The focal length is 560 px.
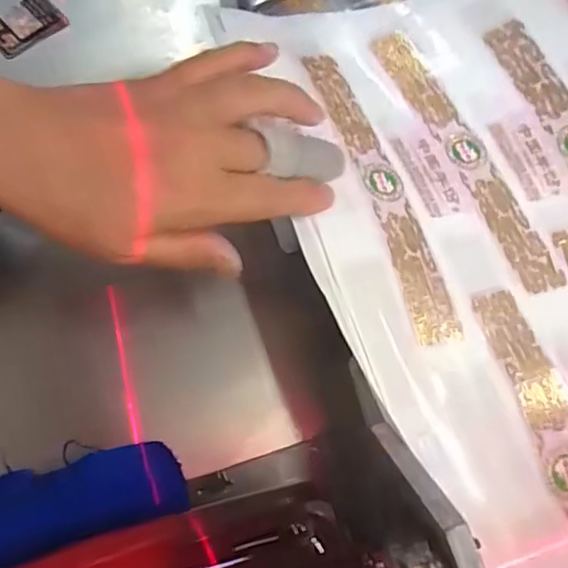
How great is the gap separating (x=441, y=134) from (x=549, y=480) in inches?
7.84

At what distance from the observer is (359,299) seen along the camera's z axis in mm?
286

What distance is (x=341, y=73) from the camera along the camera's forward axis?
34.9 centimetres

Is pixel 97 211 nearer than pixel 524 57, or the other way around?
pixel 97 211

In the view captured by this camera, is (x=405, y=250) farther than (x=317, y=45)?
No

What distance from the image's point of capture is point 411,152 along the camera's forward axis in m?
0.340

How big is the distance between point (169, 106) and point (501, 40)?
25.4 centimetres

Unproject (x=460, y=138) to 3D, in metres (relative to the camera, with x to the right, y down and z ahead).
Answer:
(0.107, -0.090, 0.351)

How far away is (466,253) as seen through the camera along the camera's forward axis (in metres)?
0.321

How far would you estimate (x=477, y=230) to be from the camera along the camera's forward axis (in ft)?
1.086

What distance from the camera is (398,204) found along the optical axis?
0.319 meters

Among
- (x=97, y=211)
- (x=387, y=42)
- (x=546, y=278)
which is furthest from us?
(x=387, y=42)

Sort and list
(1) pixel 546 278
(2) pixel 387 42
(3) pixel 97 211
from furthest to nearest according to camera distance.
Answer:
(2) pixel 387 42 > (1) pixel 546 278 > (3) pixel 97 211

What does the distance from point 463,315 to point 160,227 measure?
0.166m

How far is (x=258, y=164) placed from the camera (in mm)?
256

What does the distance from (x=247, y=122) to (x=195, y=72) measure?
0.034 meters

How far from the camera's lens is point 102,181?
0.719 ft

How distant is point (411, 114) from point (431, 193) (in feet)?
0.182

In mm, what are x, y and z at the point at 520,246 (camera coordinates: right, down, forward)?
(133, -22, 332)

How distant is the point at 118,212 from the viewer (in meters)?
0.228

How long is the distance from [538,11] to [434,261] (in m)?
0.202

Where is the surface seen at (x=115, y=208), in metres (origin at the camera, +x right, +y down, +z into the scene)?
(-0.070, -0.031, 0.226)

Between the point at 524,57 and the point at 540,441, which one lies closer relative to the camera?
the point at 540,441
